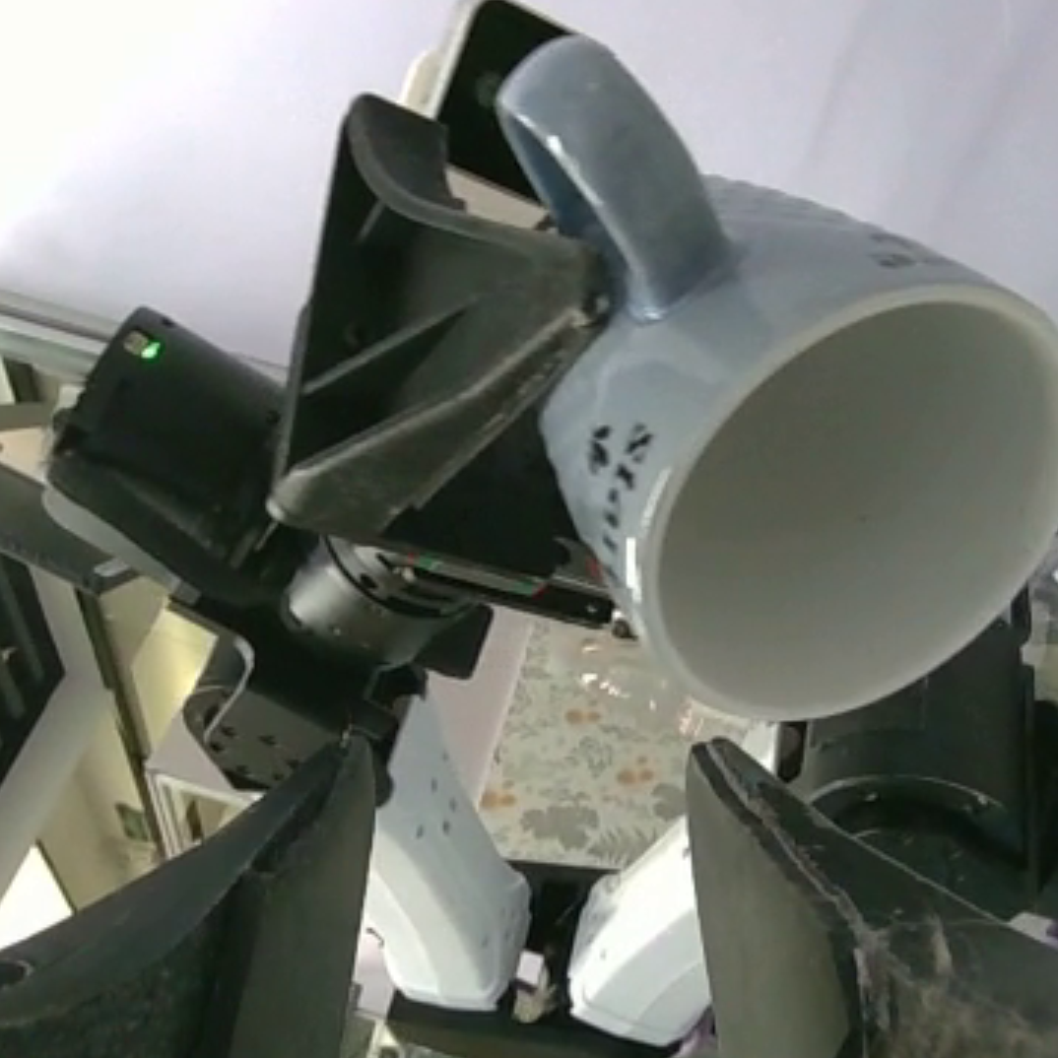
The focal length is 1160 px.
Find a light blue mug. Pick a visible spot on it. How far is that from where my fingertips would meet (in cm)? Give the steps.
Where the fingertips would meet: pixel (531, 758), depth ≈ 14.9 cm
Light blue mug: pixel (817, 429), depth ≈ 16.9 cm
Forward = object depth − fingertip depth = 16.9 − 14.9 = 2.0 cm
Right of the fingertips ≈ 4.2 cm
Down from the fingertips ≈ -4.5 cm
Straight-line distance = √(forward² + right² + down²) = √(2.0² + 4.2² + (-4.5)²) = 6.5 cm
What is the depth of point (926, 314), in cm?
14.8
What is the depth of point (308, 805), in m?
0.11
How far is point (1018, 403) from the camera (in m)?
0.16
